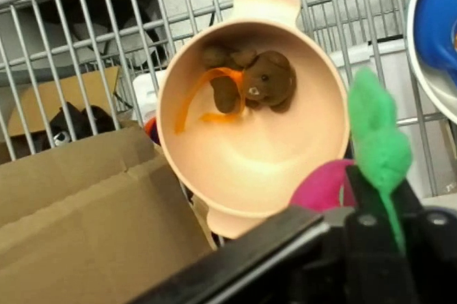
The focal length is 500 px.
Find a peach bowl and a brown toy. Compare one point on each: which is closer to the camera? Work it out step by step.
Peach bowl: at (254, 166), depth ≈ 34.2 cm
Brown toy: at (271, 81), depth ≈ 30.9 cm
Comparison: 30.9 < 34.2
Closer: brown toy
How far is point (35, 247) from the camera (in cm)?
24.6
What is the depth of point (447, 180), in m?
0.339
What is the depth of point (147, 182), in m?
0.336
